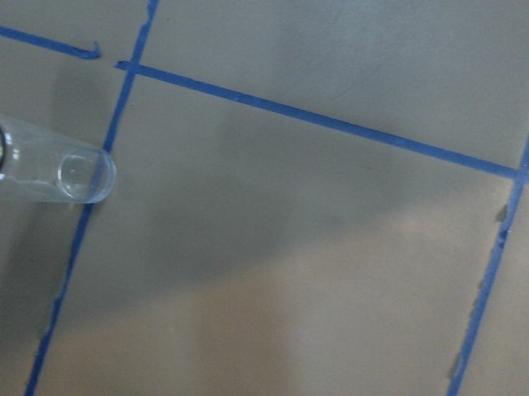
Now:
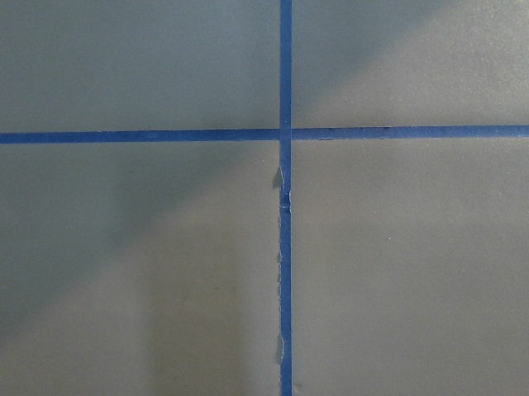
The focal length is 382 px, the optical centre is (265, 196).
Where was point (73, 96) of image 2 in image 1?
[336, 84]
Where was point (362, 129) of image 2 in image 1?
out of view
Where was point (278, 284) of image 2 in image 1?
[473, 308]
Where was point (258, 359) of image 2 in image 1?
[433, 370]
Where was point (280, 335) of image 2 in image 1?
[460, 354]
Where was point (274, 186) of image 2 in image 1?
[496, 219]
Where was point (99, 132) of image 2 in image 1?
[350, 124]
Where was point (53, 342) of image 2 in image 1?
[247, 298]
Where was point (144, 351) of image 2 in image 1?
[329, 332]
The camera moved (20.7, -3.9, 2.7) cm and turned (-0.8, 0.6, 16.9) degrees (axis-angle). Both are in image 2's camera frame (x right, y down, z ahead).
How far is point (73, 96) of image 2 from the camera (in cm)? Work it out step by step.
Match in image 1: (336, 84)
Lens distortion: small
Corrected for the turn = (336, 84) rotated by (0.8, -0.6, -16.9) degrees = (296, 63)
Parallax in x = 296 - 73 = 223 px
Pixels from centre = 296 - 265 = 31 px
Depth = (focal length * move right - pixels from centre * move ahead) / parallax = (382 * 20.7 - 31 * 2.7) / 223 = (7907.4 - 83.7) / 223 = 7823.7 / 223 = 35.1 cm
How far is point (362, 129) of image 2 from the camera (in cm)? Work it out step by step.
Match in image 1: out of view, so can't triangulate
Depth ~ 33.8 cm
